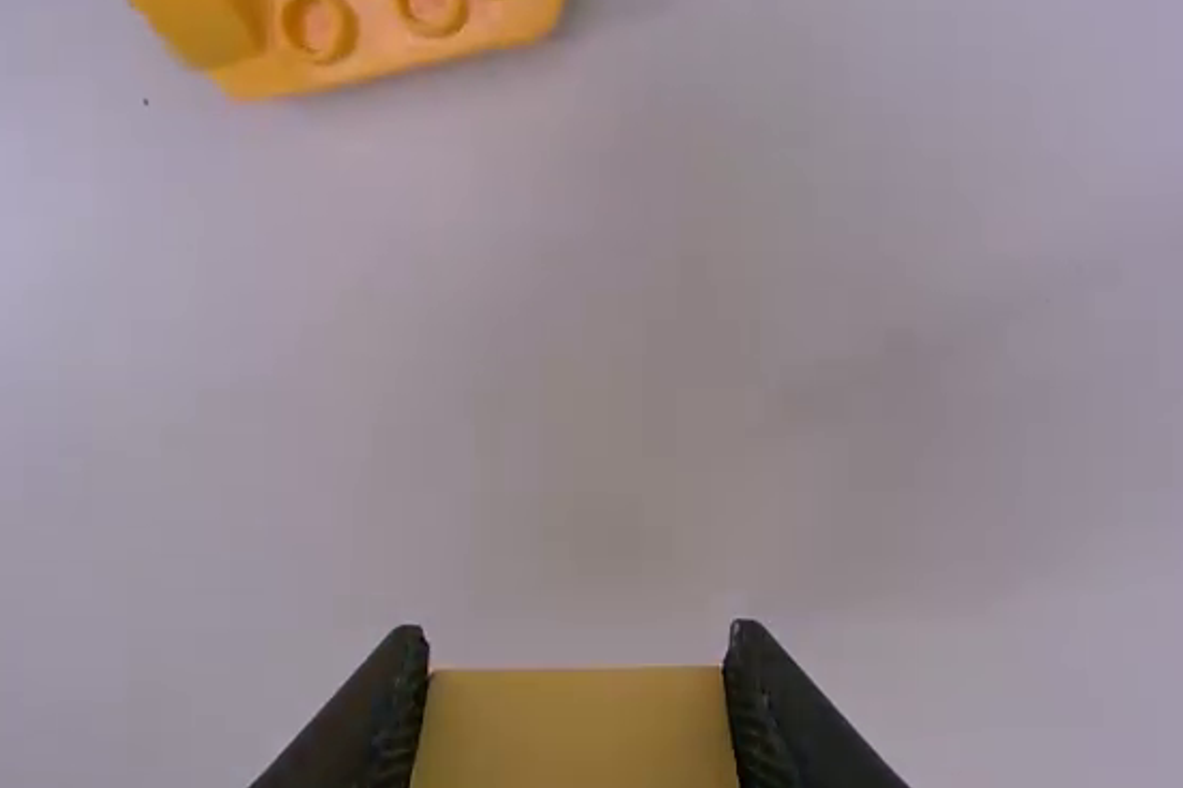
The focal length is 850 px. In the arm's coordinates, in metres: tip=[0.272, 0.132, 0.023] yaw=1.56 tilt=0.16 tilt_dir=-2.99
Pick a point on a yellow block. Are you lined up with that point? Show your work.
Yellow block: pixel (574, 767)
Going straight down, the gripper lands at: (581, 672)
Offset right in the picture ≈ 0.000 m
Offset up in the picture ≈ -0.001 m
Picture right, in the arm's axes = (cos(yaw), sin(yaw)) = (cos(1.56), sin(1.56)) = (0.011, 1.000)
Picture up, in the arm's axes = (-sin(yaw), cos(yaw)) = (-1.000, 0.011)
Move = offset right × picture right + offset up × picture up = 0.000 × (0.011, 1.000) + (-0.001) × (-1.000, 0.011) = (0.001, 0.000) m
New position = tip + move = (0.272, 0.132) + (0.001, 0.000) = (0.273, 0.132) m
Length of the move = √(0.001² + 0.000²) = 0.001 m
Lined up (within 0.02 m)? 0.001 < 0.02, so yes
